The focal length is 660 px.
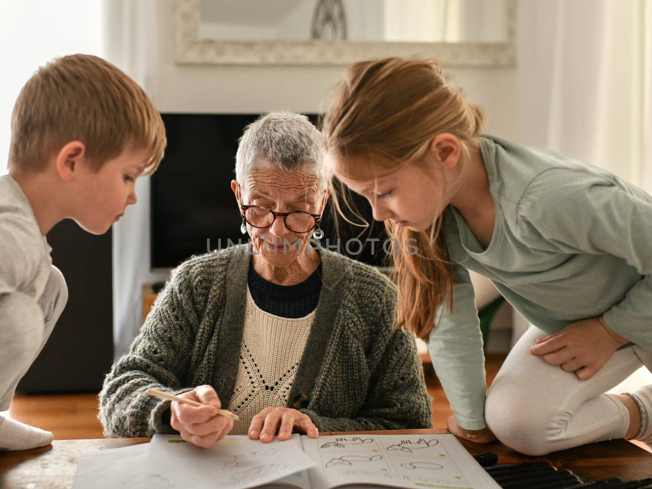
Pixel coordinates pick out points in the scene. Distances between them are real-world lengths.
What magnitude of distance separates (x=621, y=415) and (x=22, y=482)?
3.05 feet

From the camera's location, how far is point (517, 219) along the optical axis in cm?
104

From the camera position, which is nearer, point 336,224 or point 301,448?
point 301,448

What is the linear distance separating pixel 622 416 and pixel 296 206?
0.69 metres

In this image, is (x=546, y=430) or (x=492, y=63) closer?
(x=546, y=430)

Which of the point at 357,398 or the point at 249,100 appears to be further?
the point at 249,100

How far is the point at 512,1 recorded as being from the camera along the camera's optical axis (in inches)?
144

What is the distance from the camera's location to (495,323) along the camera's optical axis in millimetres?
3714

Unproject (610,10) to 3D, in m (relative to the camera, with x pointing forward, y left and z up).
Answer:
(3.01, -1.28, 1.05)

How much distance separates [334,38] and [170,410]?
2.84m

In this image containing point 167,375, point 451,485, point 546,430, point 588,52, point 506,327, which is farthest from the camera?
point 506,327

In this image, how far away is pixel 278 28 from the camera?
350 centimetres

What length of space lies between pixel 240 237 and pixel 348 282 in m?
2.13

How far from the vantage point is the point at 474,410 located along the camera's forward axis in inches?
44.3

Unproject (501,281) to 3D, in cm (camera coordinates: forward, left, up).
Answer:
(119, -31, -7)

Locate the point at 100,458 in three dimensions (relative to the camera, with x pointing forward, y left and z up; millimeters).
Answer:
(915, 313, -297)

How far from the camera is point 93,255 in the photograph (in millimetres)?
3019

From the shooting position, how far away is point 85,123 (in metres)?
0.84

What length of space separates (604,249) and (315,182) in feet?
1.80

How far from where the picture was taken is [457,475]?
35.0 inches

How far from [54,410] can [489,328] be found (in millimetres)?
2145

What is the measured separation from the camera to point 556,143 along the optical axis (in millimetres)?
3344

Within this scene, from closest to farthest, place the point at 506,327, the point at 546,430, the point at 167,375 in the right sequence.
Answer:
1. the point at 546,430
2. the point at 167,375
3. the point at 506,327
